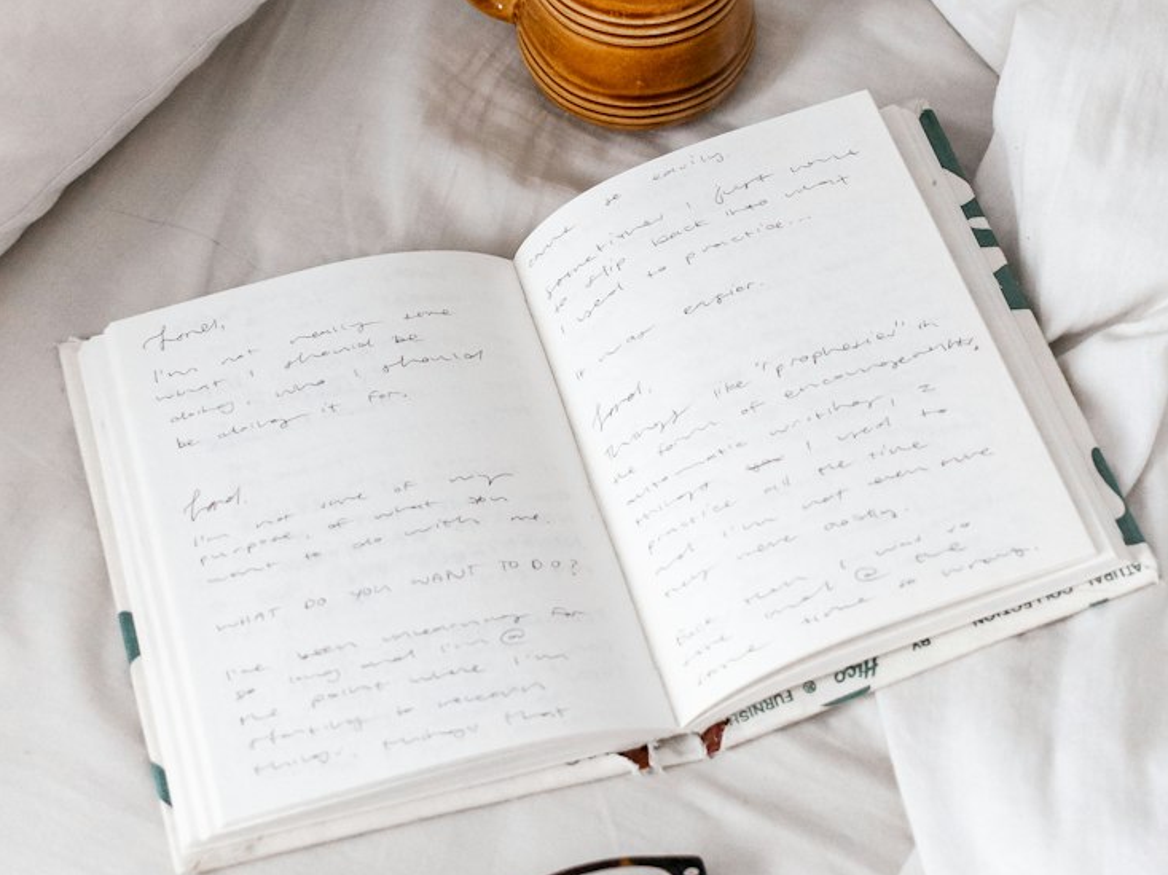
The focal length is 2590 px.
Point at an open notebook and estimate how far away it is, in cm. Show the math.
Position in the image: (588, 486)
Opposite edges: (121, 611), (1047, 353)
Apparent span = √((1047 − 121)² + (611 − 353)²) = 961 px
Actual span ≈ 31.7 cm
Depth = focal length × actual span ÷ apparent span = 2590 × 31.7 ÷ 961 = 85.4 cm
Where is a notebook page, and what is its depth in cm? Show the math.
Position in the image: (789, 400)
Opposite edges: (674, 152), (889, 625)
Apparent span = √((889 − 674)² + (625 − 152)²) = 520 px
Actual span ≈ 17.4 cm
Depth = focal length × actual span ÷ apparent span = 2590 × 17.4 ÷ 520 = 86.7 cm
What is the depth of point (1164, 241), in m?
0.86
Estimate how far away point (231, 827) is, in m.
0.79
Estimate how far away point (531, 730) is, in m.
0.81
